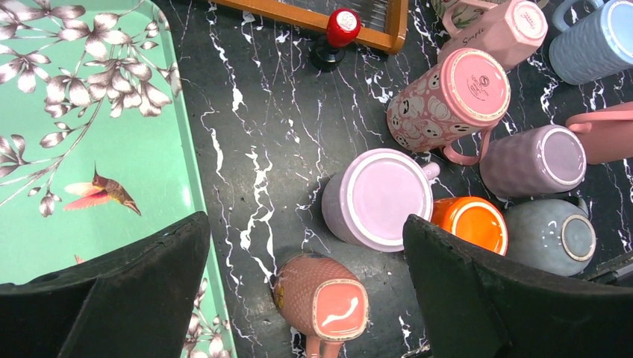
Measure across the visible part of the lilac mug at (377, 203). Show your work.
Real span ≈ 9.9 cm
Edge pixels: (366, 247), (391, 149)
Span in pixels = sqrt((391 - 366)^2 + (247 - 149)^2) = 101 px
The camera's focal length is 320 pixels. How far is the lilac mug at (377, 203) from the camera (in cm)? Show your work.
Distance = focal length * real span / span in pixels = 320 * 9.9 / 101 = 31.4 cm
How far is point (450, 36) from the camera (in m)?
0.473
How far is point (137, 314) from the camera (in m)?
0.088
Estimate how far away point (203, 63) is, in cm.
37.1
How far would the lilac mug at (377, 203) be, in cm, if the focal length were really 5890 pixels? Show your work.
Distance = focal length * real span / span in pixels = 5890 * 9.9 / 101 = 577.3 cm
